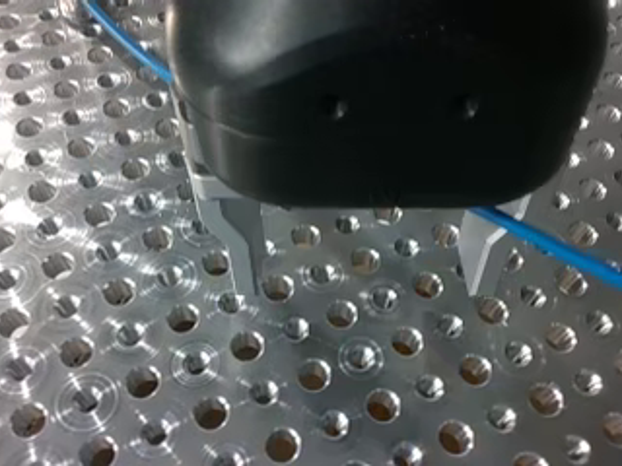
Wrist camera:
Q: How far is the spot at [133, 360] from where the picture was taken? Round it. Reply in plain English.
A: The camera sees the spot at [133, 360] at a depth of 16 cm.
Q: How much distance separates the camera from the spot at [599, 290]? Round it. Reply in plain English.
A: Judging by eye, the spot at [599, 290] is 18 cm from the camera.
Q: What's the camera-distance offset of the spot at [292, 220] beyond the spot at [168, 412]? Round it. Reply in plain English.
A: The front-to-back separation from the spot at [168, 412] back to the spot at [292, 220] is 4 cm.
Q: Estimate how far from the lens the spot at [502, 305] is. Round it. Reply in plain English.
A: The depth of the spot at [502, 305] is 17 cm.
